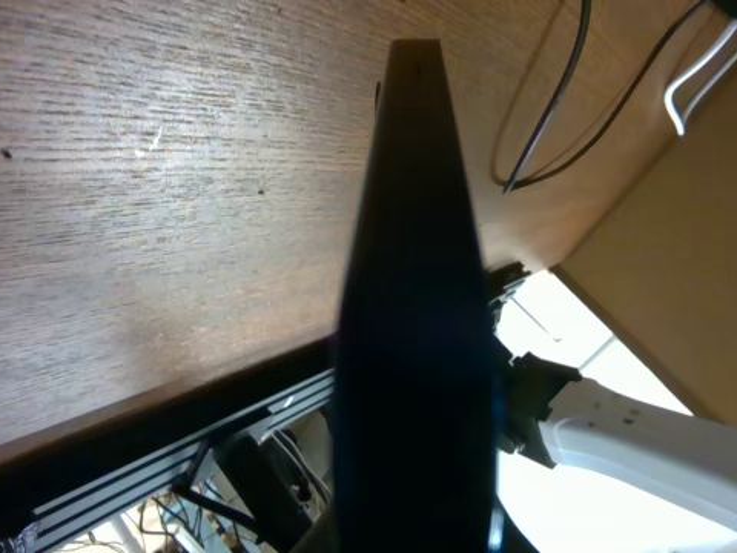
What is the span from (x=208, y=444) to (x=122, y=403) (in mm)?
64

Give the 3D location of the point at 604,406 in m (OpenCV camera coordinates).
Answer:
(0.187, 0.103, 0.379)

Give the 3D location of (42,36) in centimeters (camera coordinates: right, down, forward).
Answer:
(-6.7, -5.0, 11.0)

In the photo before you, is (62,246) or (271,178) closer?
(62,246)

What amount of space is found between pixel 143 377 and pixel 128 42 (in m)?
0.156

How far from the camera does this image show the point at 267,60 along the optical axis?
15.0 centimetres

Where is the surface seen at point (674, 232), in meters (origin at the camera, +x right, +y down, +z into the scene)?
(0.530, -0.076, 0.811)

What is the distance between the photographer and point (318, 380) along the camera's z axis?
0.342 meters

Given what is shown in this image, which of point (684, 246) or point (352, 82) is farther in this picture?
point (684, 246)

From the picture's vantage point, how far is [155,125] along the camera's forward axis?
142 mm

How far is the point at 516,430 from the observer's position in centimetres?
42.7

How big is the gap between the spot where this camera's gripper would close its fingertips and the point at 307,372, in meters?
0.243

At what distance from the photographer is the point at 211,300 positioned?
0.224 m

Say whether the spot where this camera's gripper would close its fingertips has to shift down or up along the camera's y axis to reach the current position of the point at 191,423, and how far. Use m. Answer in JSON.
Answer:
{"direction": "down", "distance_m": 0.042}

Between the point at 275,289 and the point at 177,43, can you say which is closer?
the point at 177,43

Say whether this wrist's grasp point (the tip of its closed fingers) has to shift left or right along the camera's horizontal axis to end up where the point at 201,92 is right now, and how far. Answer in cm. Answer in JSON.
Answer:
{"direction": "left", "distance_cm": 5.5}

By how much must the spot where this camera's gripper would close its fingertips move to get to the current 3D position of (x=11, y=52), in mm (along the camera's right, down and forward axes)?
(-81, -80, 14)

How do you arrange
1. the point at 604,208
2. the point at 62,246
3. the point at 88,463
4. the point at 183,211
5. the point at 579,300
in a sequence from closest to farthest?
1. the point at 62,246
2. the point at 183,211
3. the point at 88,463
4. the point at 604,208
5. the point at 579,300

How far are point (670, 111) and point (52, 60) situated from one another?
0.602 meters

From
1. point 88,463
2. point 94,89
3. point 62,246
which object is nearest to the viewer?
point 94,89

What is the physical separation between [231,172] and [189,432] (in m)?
0.153

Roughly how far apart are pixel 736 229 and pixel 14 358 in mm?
921

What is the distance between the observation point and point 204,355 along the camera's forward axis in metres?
0.255

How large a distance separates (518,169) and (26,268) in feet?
0.986

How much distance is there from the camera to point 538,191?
1.461 ft

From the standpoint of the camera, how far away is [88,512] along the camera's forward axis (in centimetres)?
24.7

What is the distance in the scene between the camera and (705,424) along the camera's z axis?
32.0 cm
